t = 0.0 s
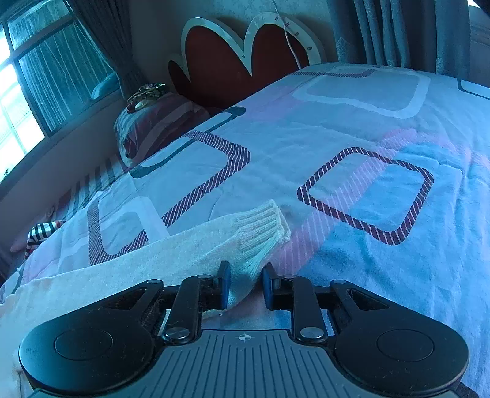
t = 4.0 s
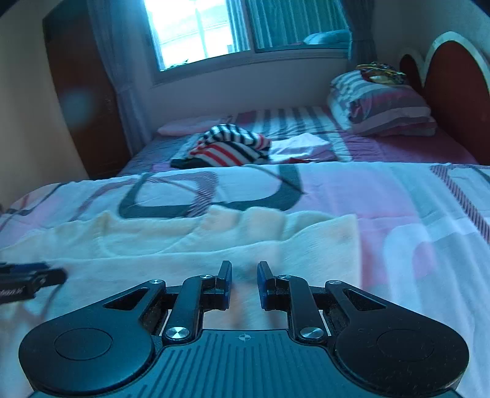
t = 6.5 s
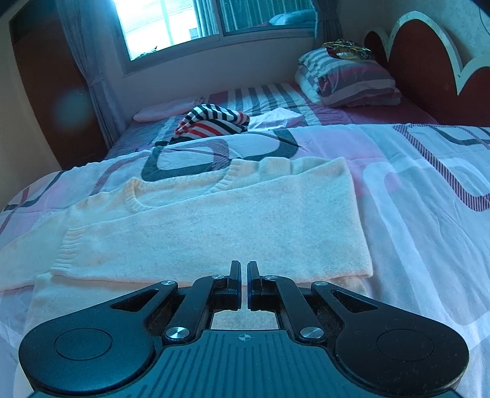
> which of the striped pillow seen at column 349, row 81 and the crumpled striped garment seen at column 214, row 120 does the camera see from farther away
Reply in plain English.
The striped pillow is the farther one.
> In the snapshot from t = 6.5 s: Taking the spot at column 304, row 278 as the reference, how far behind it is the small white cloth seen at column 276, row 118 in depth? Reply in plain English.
77.9 centimetres.
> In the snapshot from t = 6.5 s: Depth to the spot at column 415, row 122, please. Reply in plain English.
Around 83.7 centimetres.
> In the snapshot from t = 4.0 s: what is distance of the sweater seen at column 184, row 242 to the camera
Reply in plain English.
Looks like 20.7 centimetres.
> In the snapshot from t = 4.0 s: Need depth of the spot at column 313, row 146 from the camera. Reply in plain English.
84.5 centimetres.
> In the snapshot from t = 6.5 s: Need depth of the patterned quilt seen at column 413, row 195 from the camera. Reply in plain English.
Close to 21.4 centimetres.
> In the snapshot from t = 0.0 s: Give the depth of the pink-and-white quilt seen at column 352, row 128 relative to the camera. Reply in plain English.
Somewhere near 25.1 centimetres.
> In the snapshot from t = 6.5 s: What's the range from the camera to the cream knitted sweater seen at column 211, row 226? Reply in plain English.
Looks like 22.7 centimetres.
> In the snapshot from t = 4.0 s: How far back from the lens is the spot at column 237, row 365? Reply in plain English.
Somewhere near 4.5 centimetres.
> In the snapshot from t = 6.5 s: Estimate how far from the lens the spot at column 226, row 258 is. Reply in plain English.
It's 19.6 centimetres away.
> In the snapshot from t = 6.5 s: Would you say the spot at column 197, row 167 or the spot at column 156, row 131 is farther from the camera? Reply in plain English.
It's the spot at column 156, row 131.
